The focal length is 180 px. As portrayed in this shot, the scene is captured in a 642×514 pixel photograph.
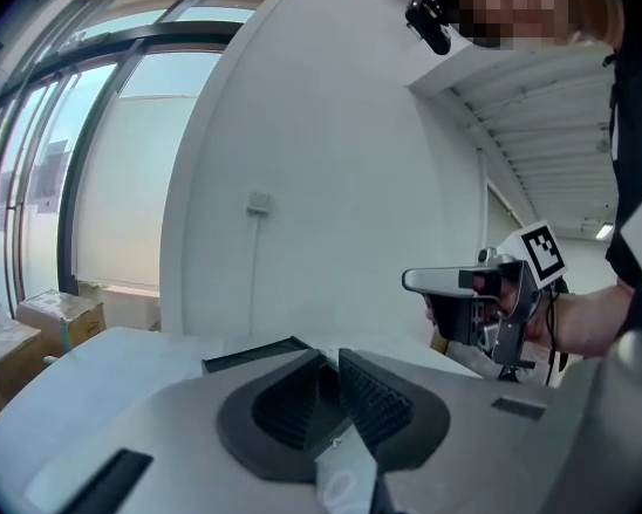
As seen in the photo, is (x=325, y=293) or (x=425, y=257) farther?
(x=425, y=257)

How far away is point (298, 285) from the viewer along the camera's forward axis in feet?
2.553

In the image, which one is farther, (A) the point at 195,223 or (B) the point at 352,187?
(B) the point at 352,187

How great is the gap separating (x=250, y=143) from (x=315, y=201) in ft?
1.263

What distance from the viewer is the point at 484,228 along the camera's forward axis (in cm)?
139.2

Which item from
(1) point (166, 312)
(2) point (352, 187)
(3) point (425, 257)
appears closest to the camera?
(1) point (166, 312)

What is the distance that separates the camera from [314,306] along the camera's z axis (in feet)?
2.668

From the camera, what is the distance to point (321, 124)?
0.763 m

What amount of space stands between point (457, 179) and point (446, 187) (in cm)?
22.4

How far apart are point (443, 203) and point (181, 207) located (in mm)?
1557

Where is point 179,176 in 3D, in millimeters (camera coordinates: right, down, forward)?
(-548, -320, 555)

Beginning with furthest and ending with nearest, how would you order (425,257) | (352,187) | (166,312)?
(425,257)
(352,187)
(166,312)

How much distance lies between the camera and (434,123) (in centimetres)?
107.2

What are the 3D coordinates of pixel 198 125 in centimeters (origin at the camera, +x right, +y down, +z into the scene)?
(-50.5, -54.9, 55.6)

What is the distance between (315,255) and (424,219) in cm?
78.8

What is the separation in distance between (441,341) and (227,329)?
155.3 cm

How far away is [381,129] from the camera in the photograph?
0.890 meters

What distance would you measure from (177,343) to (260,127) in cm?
90.6

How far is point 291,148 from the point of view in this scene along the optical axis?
0.723 meters

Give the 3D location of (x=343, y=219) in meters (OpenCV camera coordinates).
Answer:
(0.110, -0.182, 0.840)

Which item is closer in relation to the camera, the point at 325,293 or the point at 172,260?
the point at 172,260

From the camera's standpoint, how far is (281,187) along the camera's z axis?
2.377 ft

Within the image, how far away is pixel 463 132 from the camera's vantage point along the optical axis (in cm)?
125.5
